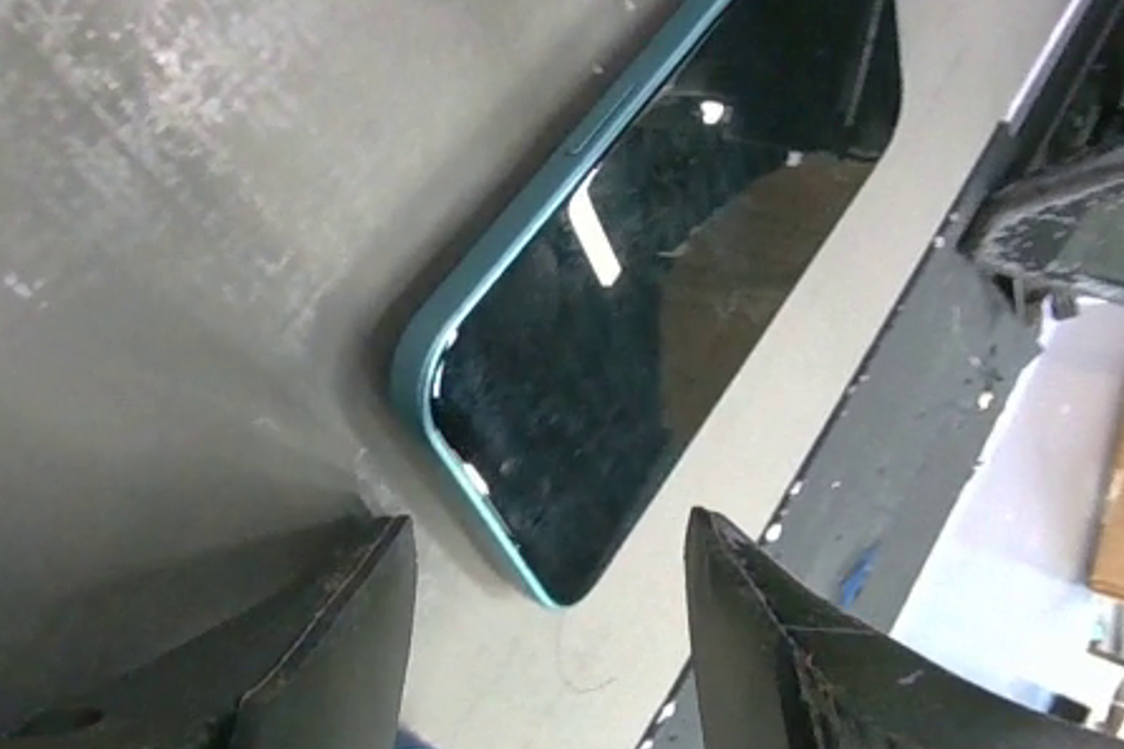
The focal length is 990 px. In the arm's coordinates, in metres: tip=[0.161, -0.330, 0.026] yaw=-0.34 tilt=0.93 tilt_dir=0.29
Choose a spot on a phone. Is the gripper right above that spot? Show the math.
Phone: at (575, 351)
Where the gripper would land: (497, 517)
Gap right in the image ≈ 0.017 m
Gap up in the image ≈ 0.023 m
Image right, in the arm's axes = (cos(yaw), sin(yaw)) = (cos(-0.34), sin(-0.34)) = (0.943, -0.333)
Image up, in the arm's axes = (-sin(yaw), cos(yaw)) = (0.333, 0.943)
Move = gap right × image right + gap up × image up = 0.017 × (0.943, -0.333) + 0.023 × (0.333, 0.943) = (0.024, 0.016) m
Goal = tip + move = (0.161, -0.330) + (0.024, 0.016) = (0.185, -0.314) m
Length of the move = √(0.024² + 0.016²) = 0.029 m
Lined up (within 0.02 m)? 0.029 ≥ 0.02, so no
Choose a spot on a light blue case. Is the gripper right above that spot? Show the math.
Light blue case: at (434, 326)
Where the gripper would land: (497, 517)
Gap right in the image ≈ -0.011 m
Gap up in the image ≈ 0.033 m
Image right, in the arm's axes = (cos(yaw), sin(yaw)) = (cos(-0.34), sin(-0.34)) = (0.943, -0.333)
Image up, in the arm's axes = (-sin(yaw), cos(yaw)) = (0.333, 0.943)
Move = gap right × image right + gap up × image up = -0.011 × (0.943, -0.333) + 0.033 × (0.333, 0.943) = (0.001, 0.035) m
Goal = tip + move = (0.161, -0.330) + (0.001, 0.035) = (0.162, -0.295) m
Length of the move = √(0.001² + 0.035²) = 0.035 m
Lined up (within 0.02 m)? 0.035 ≥ 0.02, so no
